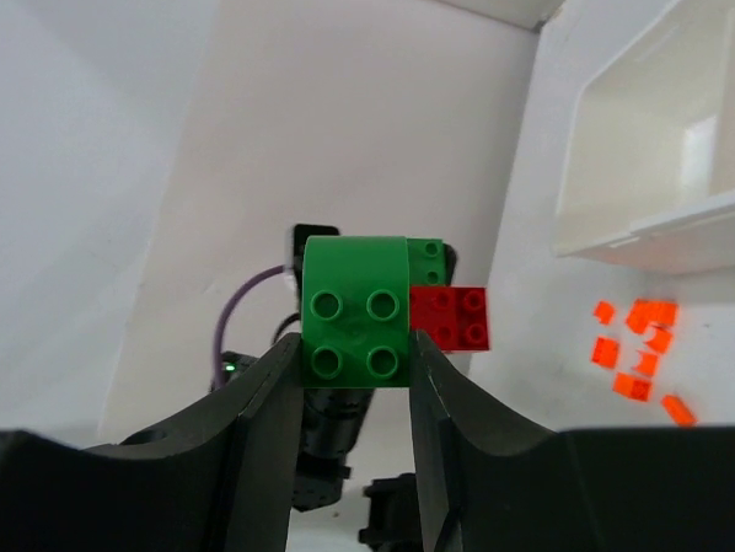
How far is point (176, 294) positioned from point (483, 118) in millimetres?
609

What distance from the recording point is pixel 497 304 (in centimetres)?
71.5

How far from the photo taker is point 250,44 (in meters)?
0.824

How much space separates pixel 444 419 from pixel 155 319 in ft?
2.622

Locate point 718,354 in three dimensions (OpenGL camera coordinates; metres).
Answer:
(0.222, -0.050, -0.300)

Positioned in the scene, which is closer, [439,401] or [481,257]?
[439,401]

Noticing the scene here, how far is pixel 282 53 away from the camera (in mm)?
829

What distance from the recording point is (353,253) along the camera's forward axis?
0.469 feet

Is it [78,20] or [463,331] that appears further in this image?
[78,20]

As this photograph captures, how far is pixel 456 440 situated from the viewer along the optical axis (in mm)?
69

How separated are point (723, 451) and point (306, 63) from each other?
35.22 inches

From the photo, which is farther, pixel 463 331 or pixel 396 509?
pixel 396 509

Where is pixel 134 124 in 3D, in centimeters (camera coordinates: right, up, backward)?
(-39.7, 25.8, -82.9)

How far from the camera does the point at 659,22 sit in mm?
292

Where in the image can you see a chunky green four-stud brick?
(354, 309)

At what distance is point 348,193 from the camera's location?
2.732ft

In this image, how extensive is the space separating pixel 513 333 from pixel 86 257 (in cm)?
69.3

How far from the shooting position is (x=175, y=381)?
793 millimetres
